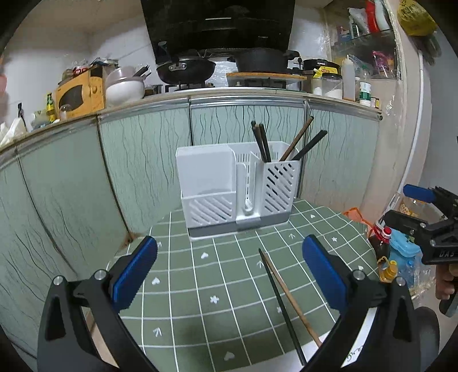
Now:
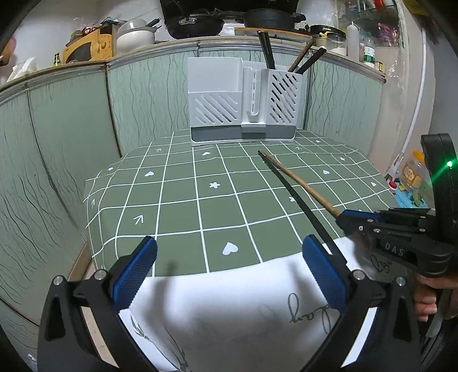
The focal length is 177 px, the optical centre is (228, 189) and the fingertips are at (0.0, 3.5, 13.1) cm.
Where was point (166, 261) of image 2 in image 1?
[185, 365]
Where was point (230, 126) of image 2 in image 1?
[225, 223]
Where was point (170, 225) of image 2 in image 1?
[183, 338]
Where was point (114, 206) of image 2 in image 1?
[132, 316]
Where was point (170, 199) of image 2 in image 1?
[179, 313]
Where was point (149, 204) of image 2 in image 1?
[162, 317]
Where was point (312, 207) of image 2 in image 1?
[292, 317]
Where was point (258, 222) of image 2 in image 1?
[249, 334]
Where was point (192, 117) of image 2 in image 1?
[188, 218]
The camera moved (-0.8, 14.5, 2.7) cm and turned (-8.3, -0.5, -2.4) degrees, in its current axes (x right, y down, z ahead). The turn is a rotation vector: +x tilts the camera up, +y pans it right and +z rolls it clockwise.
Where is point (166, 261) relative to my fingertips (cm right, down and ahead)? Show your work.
Same point in image 1: (185, 365)
Lens distortion: too large to triangulate
Depth by eye ≈ 14.5 cm
Right of the camera ≈ -5.7 cm
Down from the camera ≈ 6.6 cm
From the fingertips = (right, down, depth) - fingertips = (-5.7, 6.6, 14.5) - (0.0, 3.5, 13.1) = (-5.7, 3.1, 1.4) cm
Between the fingers? no
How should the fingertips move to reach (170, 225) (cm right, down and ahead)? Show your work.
Same point in image 1: (183, 338)
Lens distortion: too large to triangulate
Depth by eye ≈ 18.3 cm
Right of the camera ≈ -6.3 cm
Down from the camera ≈ 3.9 cm
From the fingertips = (right, down, depth) - fingertips = (-6.3, 3.9, 18.3) - (0.0, 3.5, 13.1) = (-6.3, 0.4, 5.2) cm
Between the fingers? no
